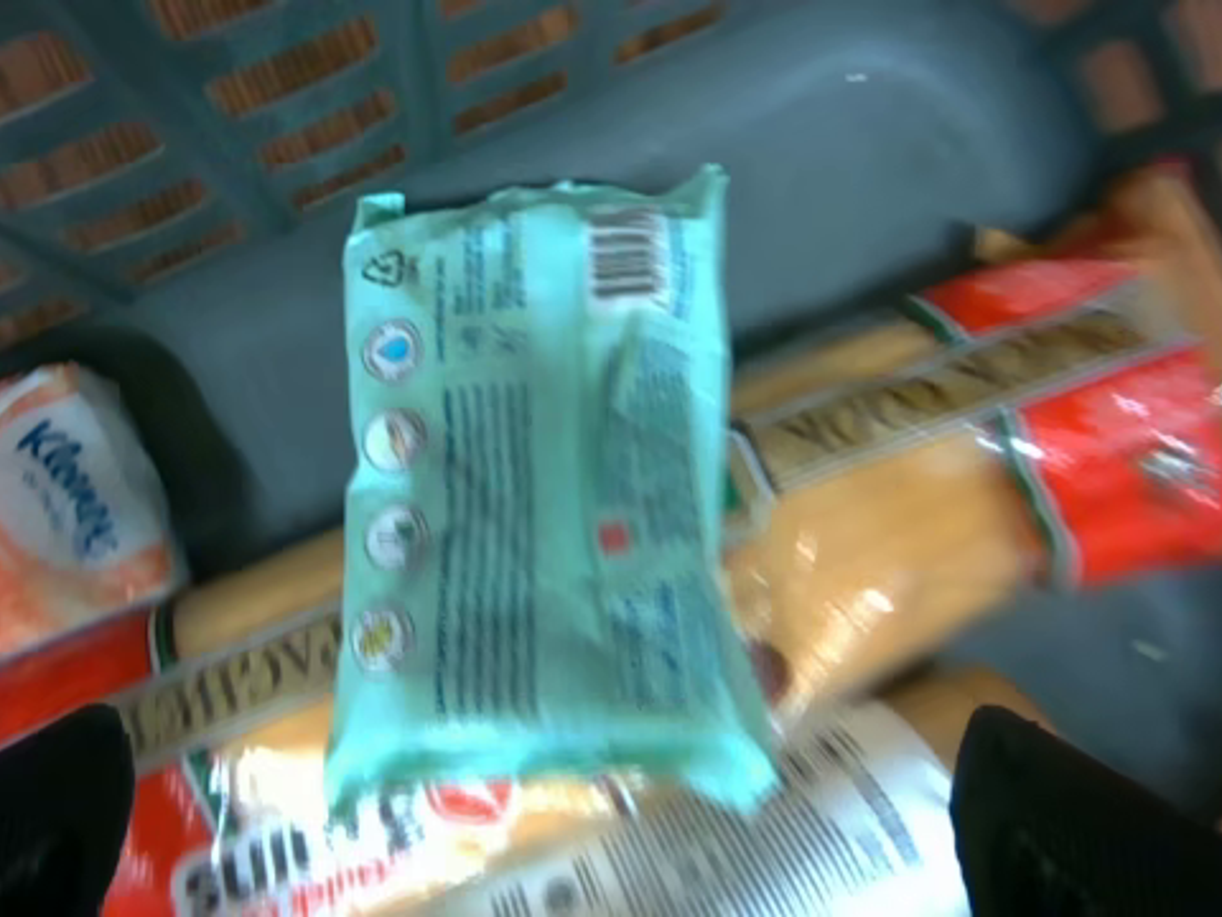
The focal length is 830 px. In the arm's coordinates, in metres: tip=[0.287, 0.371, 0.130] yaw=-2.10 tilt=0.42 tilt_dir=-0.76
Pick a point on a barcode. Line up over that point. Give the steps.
Barcode: pixel (625, 230)
Going straight down, the gripper lands at: (497, 647)
Offset right in the image: about 0.026 m
Offset up in the image: about 0.076 m
Image right, in the arm's axes = (cos(yaw), sin(yaw)) = (cos(-2.10), sin(-2.10)) = (-0.505, -0.863)
Image up, in the arm's axes = (-sin(yaw), cos(yaw)) = (0.863, -0.505)
Move = offset right * image right + offset up * image up = 0.026 * (-0.505, -0.863) + 0.076 * (0.863, -0.505) = (0.052, -0.061) m
Goal = tip + move = (0.287, 0.371) + (0.052, -0.061) = (0.339, 0.310) m
Length of the move = sqrt(0.052^2 + (-0.061)^2) = 0.080 m
Lined up already (within 0.02 m)? 0.080 >= 0.02, so no
